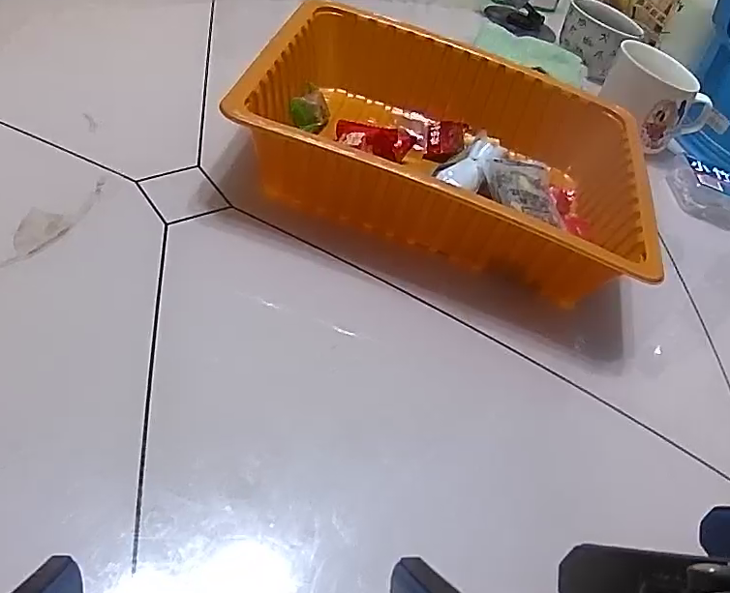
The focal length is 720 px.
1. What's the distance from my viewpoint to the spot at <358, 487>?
32.8 centimeters.
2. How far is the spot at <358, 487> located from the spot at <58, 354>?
16.0 centimeters.
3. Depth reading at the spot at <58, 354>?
33.2 centimeters.
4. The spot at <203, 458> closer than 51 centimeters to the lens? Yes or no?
Yes.
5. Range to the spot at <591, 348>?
44.0 centimeters.
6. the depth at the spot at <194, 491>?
30.3 centimeters.
